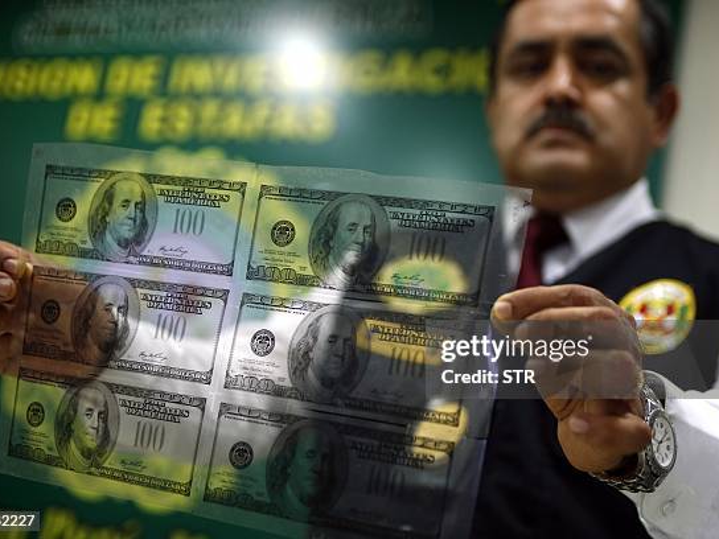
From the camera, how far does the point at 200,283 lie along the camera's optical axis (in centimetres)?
49

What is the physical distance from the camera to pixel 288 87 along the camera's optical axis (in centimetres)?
124

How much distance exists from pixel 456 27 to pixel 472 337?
0.91 meters

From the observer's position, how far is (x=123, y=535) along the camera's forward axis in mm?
541

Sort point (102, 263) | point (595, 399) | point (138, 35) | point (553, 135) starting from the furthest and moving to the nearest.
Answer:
point (138, 35) → point (553, 135) → point (102, 263) → point (595, 399)

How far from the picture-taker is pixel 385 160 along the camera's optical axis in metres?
1.16

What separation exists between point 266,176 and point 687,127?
0.90 metres

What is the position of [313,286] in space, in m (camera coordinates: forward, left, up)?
(0.47, 0.03, -0.01)

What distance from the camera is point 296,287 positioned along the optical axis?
47cm

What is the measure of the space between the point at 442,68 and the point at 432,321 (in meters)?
0.87

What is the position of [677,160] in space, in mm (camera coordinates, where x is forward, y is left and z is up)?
(1165, -507, 174)

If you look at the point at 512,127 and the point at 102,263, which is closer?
the point at 102,263

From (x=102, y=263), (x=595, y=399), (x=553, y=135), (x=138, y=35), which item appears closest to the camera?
(x=595, y=399)

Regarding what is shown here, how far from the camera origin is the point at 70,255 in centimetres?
52

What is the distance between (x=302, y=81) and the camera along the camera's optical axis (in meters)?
1.24

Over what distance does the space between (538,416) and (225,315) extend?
242 millimetres

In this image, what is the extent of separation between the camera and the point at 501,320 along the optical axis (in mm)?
424

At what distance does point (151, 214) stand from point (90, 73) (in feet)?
2.52

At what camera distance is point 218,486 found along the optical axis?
1.58 feet

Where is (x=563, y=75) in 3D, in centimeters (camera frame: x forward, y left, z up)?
(86, -24, 23)

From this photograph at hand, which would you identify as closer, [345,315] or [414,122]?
[345,315]

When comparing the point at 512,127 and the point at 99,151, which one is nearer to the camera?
the point at 99,151

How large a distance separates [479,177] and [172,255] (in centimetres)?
78
